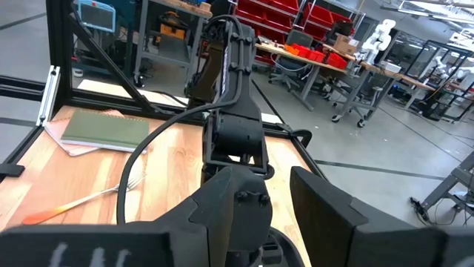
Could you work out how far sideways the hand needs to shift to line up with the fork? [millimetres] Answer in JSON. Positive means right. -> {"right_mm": -327}
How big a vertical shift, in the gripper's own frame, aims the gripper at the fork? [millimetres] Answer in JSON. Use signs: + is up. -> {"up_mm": -199}
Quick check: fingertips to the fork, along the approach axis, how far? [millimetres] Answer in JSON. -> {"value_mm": 205}
